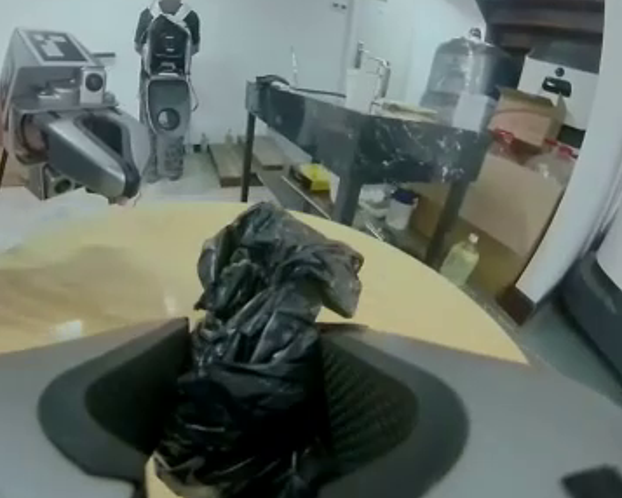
The surface at (419, 218) is at a depth of 1.21 metres.
From the lens, the surface at (272, 42) is about 2.19 metres away.
Taking depth into account, the surface at (279, 162) and the surface at (370, 21) are 2.23 metres apart.
Looking through the camera, the surface at (290, 159) is about 1.95 metres away.
